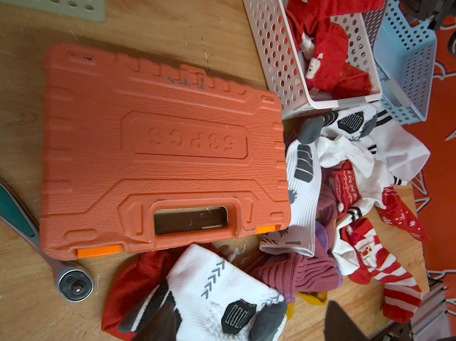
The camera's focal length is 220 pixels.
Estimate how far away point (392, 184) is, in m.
0.52
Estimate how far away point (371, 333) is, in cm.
45.3
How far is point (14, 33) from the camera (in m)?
0.23
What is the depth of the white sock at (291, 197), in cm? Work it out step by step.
Actual size ≈ 16.3 cm
Edge pixels: (286, 252), (297, 139)
Size in the image = √((297 - 286)² + (252 - 139)²) = 114 px
Depth = focal length × actual size / size in the image = 220 × 16.3 / 114 = 31.5 cm
